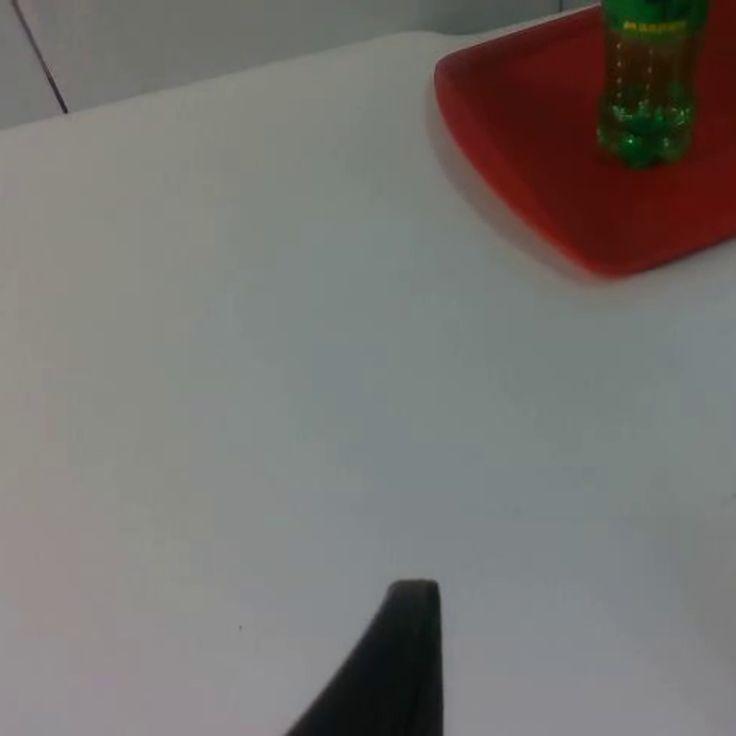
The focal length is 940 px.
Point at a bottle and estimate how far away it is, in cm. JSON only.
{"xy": [652, 34], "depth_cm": 53.6}
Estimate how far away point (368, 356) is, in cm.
53.2
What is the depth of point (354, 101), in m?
0.693
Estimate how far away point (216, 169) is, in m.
0.653
